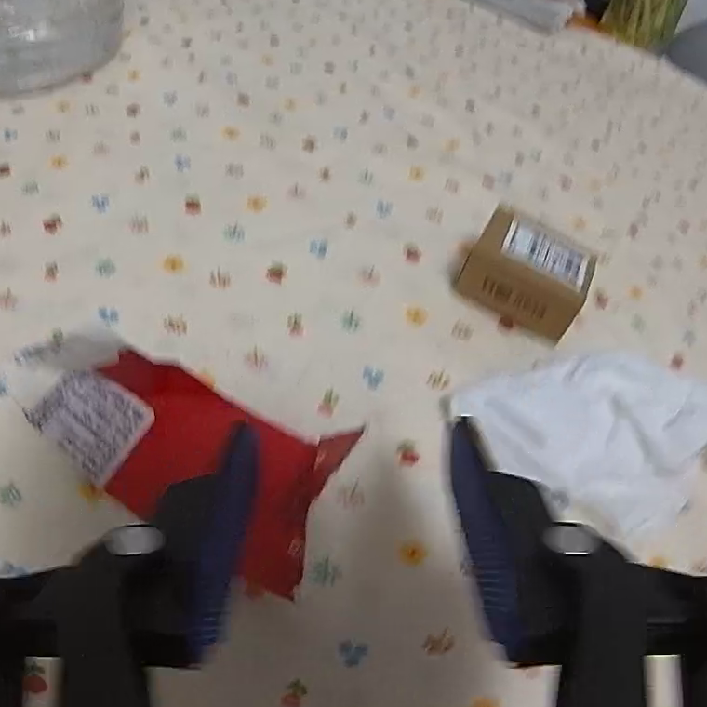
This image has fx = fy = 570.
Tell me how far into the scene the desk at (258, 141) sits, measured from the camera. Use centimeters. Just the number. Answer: 25.9
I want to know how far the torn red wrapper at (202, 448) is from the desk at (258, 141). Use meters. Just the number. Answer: 0.155
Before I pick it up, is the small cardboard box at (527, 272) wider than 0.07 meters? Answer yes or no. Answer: no
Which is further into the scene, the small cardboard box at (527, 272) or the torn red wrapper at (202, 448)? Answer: small cardboard box
